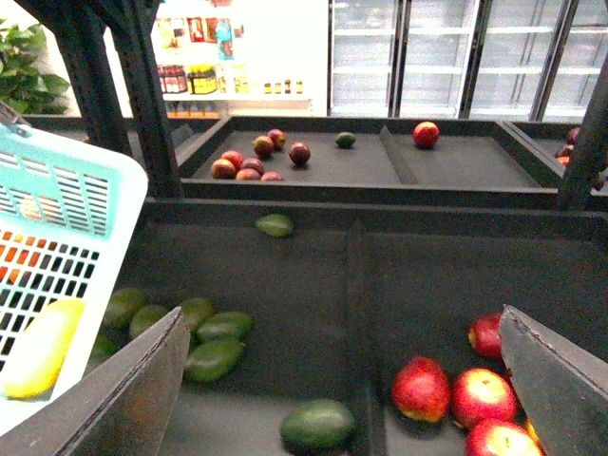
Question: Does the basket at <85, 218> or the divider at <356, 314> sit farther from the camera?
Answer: Probably the divider.

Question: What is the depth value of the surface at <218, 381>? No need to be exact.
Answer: 58cm, roughly.

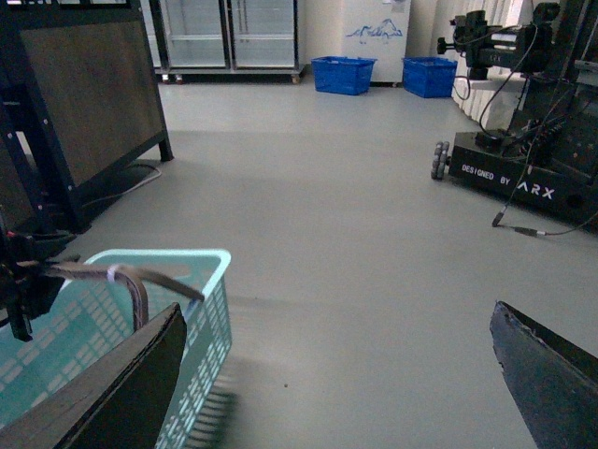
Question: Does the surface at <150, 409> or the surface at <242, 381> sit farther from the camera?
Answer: Probably the surface at <242, 381>.

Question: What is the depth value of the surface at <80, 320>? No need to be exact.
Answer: 60cm, roughly.

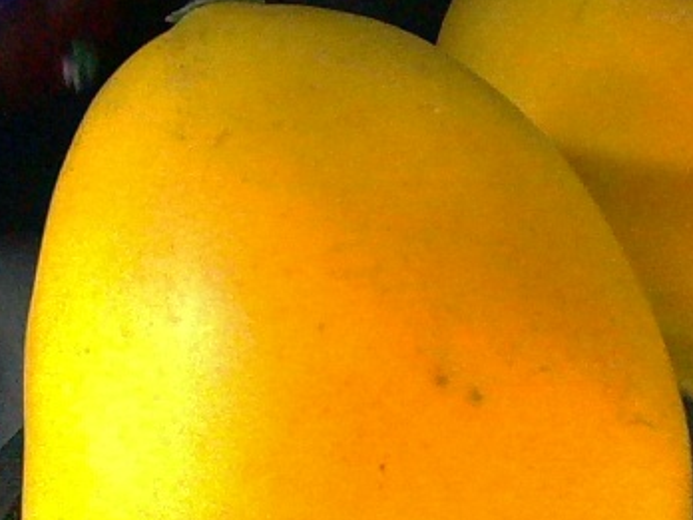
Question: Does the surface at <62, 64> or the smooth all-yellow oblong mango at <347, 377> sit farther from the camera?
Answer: Probably the surface at <62, 64>.

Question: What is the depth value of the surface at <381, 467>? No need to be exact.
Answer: 6cm, roughly.

